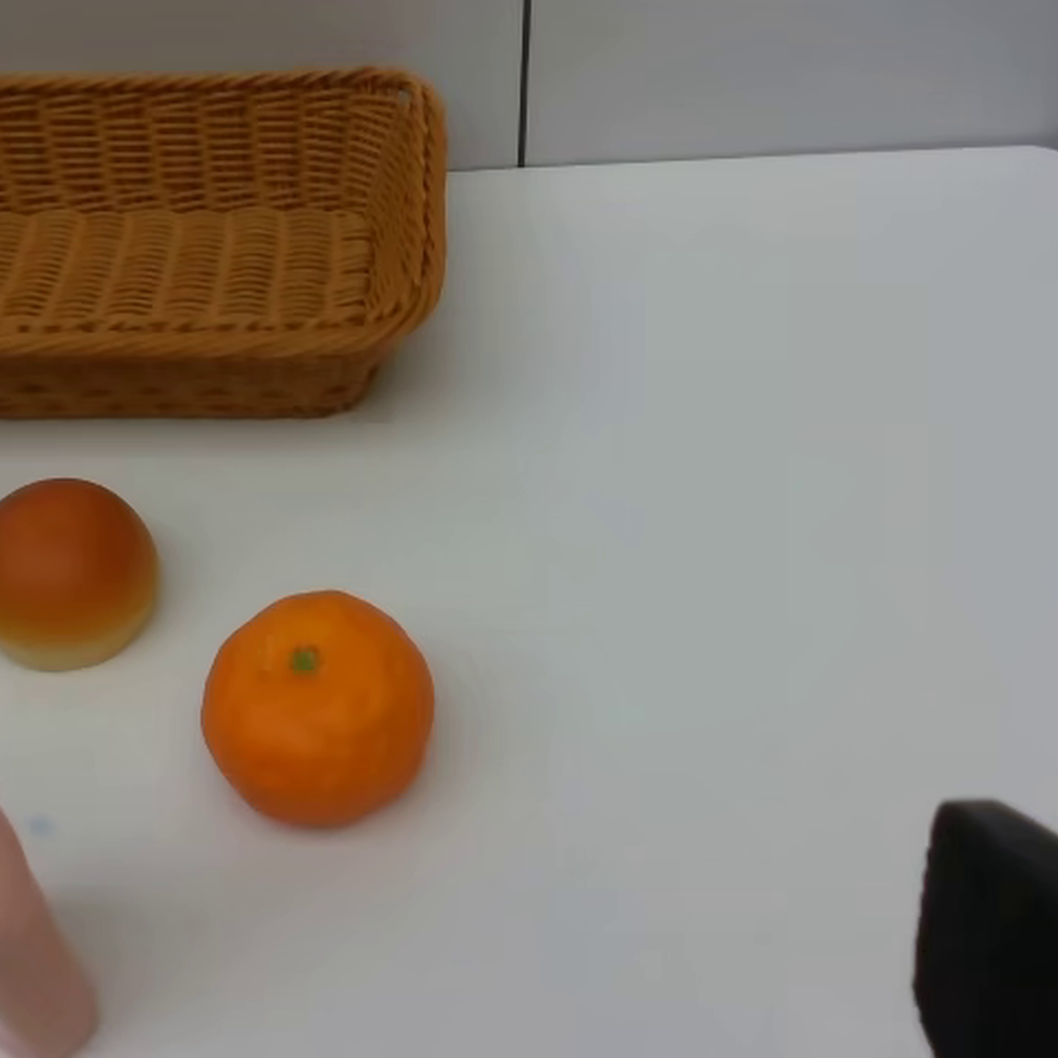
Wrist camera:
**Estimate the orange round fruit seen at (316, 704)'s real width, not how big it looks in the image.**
7.0 centimetres.

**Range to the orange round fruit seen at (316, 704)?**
40.1 centimetres.

